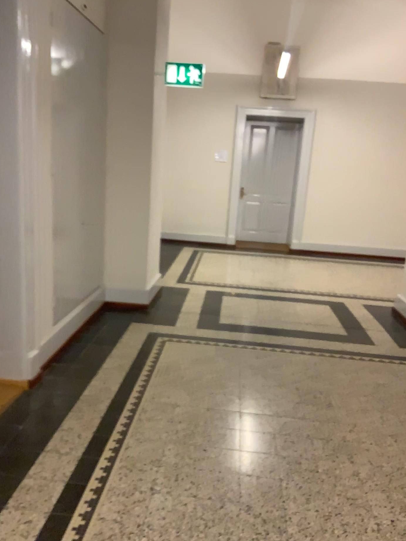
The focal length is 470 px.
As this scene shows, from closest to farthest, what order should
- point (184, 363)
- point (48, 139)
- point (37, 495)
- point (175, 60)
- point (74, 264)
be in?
1. point (37, 495)
2. point (48, 139)
3. point (184, 363)
4. point (74, 264)
5. point (175, 60)

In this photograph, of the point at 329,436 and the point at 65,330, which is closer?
the point at 329,436

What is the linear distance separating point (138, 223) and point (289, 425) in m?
2.52

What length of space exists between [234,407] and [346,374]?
1062mm

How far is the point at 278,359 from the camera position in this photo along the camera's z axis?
12.3 feet

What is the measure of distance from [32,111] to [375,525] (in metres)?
2.76

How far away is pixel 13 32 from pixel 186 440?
2468mm

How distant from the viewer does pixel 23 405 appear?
2.80m

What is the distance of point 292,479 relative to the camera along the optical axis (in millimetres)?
2306

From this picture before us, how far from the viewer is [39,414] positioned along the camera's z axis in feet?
8.94

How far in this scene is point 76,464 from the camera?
7.56ft

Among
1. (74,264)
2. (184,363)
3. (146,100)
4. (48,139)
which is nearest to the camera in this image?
(48,139)

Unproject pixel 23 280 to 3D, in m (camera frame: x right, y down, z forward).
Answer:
(-1.12, 0.06, 2.95)

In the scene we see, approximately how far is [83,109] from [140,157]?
2.85 ft

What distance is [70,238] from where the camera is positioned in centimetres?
364

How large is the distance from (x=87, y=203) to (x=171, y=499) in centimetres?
265

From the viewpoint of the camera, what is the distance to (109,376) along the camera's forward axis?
3232mm

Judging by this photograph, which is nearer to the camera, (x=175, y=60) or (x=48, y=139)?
(x=48, y=139)

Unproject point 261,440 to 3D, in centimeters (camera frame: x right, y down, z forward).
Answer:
(32, 94, 261)

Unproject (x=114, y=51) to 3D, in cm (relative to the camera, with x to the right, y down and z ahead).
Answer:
(-80, -196, 421)

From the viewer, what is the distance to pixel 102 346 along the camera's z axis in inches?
147

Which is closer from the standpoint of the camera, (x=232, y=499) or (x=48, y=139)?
(x=232, y=499)

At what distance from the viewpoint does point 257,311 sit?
4.88m
